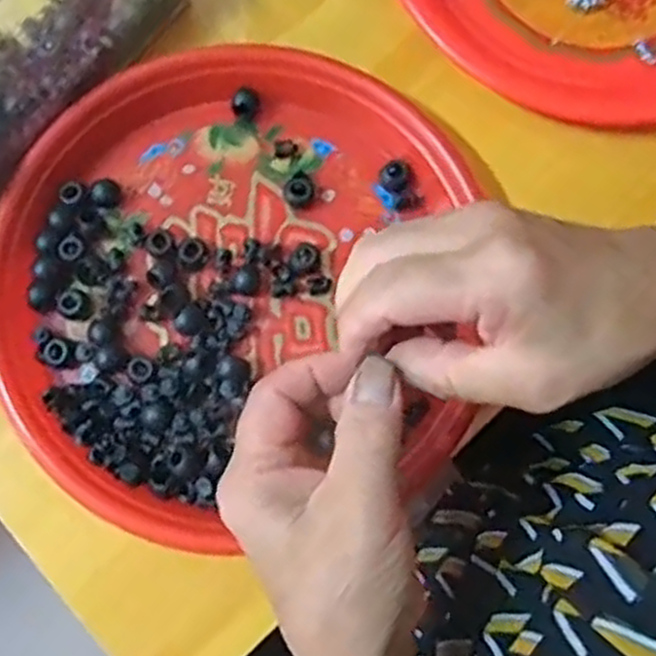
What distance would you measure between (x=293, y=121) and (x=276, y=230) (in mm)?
60

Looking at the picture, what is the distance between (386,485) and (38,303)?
19.8cm

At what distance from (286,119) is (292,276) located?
0.087 metres

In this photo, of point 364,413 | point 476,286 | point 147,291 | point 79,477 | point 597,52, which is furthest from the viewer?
point 597,52

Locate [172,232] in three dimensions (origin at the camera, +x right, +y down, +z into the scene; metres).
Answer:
(-0.079, -0.048, 0.380)

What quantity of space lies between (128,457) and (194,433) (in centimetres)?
3.2

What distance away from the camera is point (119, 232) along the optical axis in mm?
378

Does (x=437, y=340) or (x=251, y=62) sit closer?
(x=437, y=340)

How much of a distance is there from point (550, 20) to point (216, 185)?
200 mm

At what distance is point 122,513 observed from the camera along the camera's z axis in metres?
0.336

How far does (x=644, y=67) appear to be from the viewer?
0.414 m

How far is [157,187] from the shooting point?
0.386 metres

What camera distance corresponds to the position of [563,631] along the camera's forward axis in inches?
10.15

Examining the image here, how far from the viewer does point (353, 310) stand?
10.37 inches

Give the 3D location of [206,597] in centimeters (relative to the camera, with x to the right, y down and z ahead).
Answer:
(-6.2, 13.5, 38.4)

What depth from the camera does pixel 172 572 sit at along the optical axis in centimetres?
38.3

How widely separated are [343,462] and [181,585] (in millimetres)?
163

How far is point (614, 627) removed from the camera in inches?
9.55

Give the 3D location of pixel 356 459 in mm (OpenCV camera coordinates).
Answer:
(9, 44, 262)

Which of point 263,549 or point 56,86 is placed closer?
point 263,549

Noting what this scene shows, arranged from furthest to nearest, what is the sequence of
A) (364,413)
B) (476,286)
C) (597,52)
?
(597,52) > (364,413) > (476,286)

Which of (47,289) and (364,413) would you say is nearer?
(364,413)

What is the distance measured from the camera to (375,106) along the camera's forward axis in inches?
14.96
